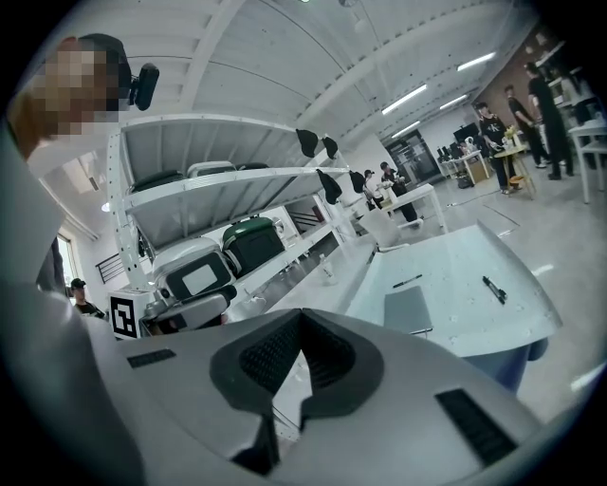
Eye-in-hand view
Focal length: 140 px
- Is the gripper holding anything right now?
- No, it looks empty.
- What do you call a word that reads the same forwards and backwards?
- A palindrome
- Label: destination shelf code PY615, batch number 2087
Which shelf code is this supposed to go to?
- It should go to shelf PY615.
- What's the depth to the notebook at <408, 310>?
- 41.4 centimeters
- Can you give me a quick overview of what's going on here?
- A gripper is in the foreground of a bright, white room, near a table with a pen and a flat grey item on it. White shelves holding bins or cases stand to the left, and someone in a dark cap with a blurred-out face is close by. Several other people are standing around tables in the background.
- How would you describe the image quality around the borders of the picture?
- Dark, with curved fisheye distortion.
